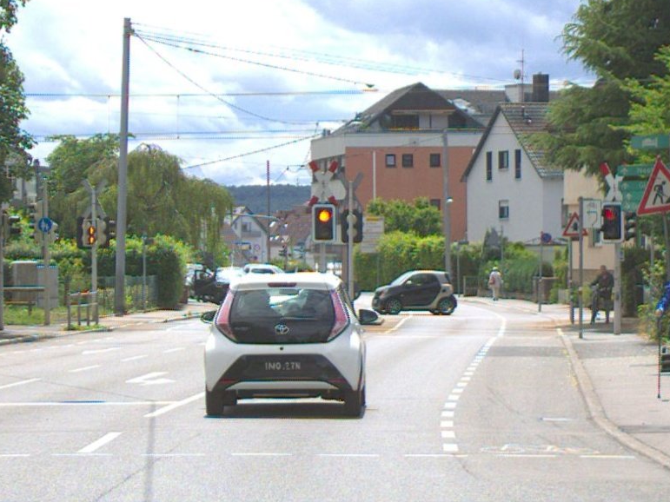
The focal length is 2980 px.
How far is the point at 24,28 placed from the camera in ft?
225

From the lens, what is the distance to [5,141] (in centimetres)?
6703

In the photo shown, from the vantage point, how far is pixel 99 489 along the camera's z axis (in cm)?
2133

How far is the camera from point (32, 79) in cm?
7105

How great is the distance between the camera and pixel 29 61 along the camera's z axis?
7121cm

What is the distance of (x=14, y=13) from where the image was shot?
6846cm

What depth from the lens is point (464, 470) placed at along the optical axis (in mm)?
23882

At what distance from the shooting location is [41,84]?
74.2 m

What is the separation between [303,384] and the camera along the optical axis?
98.1 feet
